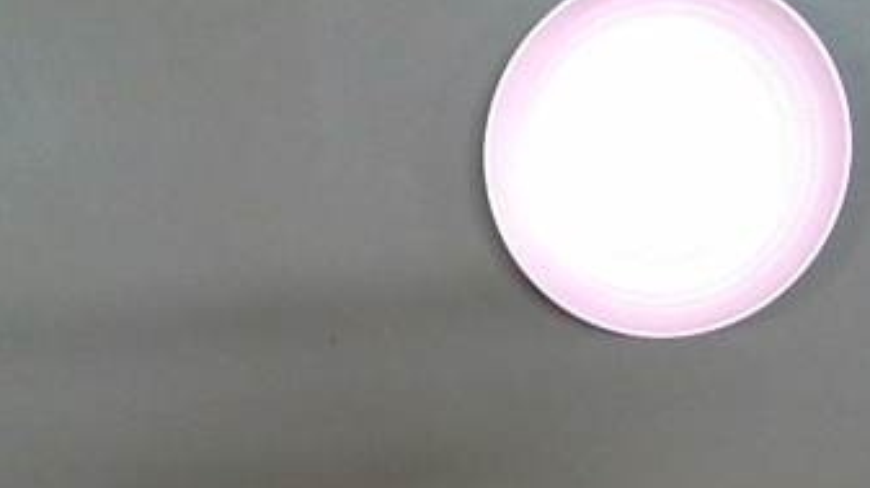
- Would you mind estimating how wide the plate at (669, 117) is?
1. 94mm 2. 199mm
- 2.
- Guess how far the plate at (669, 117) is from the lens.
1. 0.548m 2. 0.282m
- 1.
